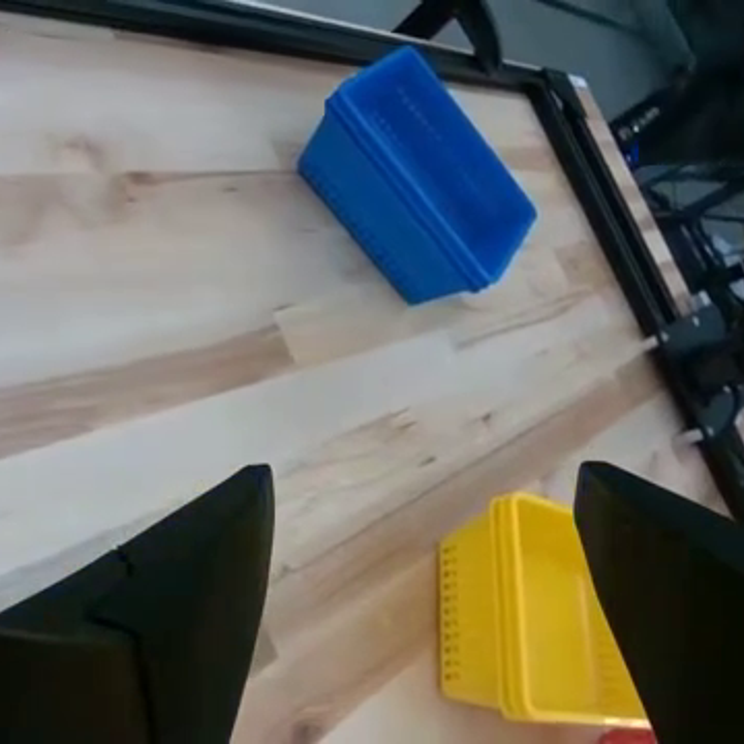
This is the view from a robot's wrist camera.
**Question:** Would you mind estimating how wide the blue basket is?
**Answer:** The width of the blue basket is 147 mm.

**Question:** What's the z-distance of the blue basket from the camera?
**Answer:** The camera sees the blue basket at a depth of 410 mm.

